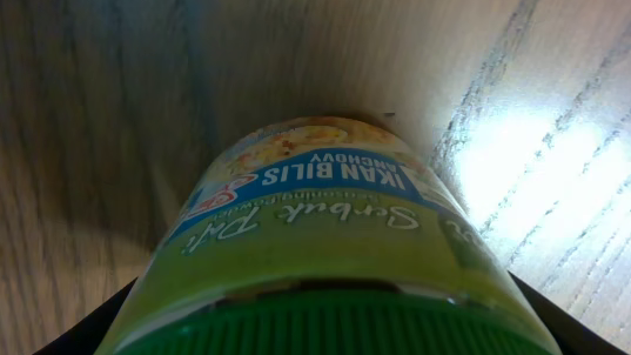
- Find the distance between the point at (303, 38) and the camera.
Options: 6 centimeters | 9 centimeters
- 9 centimeters
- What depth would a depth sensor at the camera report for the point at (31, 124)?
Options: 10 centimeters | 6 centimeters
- 10 centimeters
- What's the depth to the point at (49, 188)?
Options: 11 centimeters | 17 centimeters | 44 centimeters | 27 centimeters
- 11 centimeters
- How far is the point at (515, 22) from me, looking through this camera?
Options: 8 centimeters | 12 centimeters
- 8 centimeters
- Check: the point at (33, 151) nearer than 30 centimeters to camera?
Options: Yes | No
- Yes
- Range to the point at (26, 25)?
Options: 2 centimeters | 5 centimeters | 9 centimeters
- 9 centimeters
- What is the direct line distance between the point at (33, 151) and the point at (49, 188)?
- 1 centimeter.
